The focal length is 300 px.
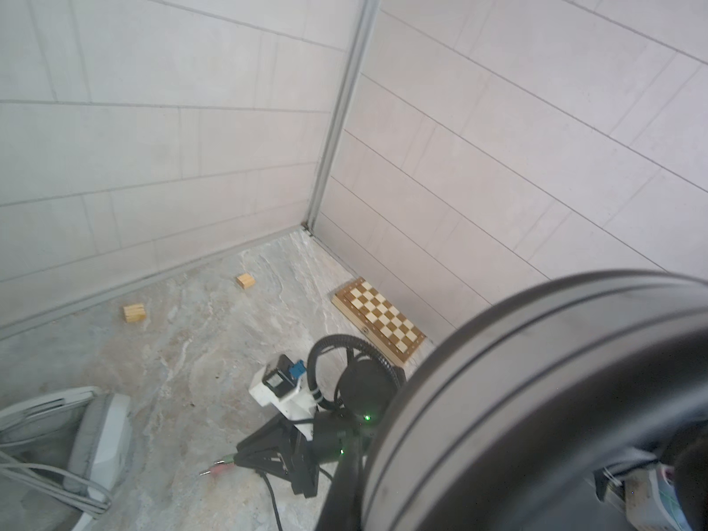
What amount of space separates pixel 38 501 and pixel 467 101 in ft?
3.050

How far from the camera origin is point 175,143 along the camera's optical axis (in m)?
0.568

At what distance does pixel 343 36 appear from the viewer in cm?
70.4

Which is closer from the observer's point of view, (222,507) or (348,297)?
(222,507)

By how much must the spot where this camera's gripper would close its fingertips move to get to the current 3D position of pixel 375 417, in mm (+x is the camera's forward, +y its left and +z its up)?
(194, -19, -84)

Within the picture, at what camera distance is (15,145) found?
1.363 feet

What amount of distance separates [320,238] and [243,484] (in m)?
0.710

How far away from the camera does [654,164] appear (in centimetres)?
50.2

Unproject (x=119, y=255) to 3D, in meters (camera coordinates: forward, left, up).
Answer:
(0.610, 0.467, 0.018)

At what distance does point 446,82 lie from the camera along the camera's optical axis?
65.8cm

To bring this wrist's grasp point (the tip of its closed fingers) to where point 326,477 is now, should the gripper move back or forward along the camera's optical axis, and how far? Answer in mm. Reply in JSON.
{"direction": "forward", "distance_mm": 372}

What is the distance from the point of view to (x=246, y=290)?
723mm

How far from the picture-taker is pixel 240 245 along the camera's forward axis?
826mm

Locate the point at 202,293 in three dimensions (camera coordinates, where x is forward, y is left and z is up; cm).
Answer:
(67.6, 34.0, -6.1)

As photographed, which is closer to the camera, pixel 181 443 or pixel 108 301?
pixel 181 443

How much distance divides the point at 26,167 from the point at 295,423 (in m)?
0.499

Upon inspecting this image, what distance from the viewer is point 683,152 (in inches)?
18.83

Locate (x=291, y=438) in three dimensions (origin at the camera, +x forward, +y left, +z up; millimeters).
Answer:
(339, 73, -189)

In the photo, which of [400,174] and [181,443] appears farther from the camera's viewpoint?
[400,174]

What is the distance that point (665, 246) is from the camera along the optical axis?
1.711ft

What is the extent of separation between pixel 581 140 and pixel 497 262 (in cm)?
27.3

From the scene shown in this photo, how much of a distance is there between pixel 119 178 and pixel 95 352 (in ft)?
0.932

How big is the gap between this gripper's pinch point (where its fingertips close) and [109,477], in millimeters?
457

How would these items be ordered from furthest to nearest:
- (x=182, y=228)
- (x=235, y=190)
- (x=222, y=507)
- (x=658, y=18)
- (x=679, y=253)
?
(x=235, y=190)
(x=182, y=228)
(x=679, y=253)
(x=658, y=18)
(x=222, y=507)

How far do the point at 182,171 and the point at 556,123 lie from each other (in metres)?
0.729

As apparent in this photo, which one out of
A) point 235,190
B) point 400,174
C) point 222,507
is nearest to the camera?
point 222,507

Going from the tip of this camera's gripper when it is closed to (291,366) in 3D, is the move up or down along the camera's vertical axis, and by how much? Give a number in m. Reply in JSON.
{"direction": "down", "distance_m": 0.054}
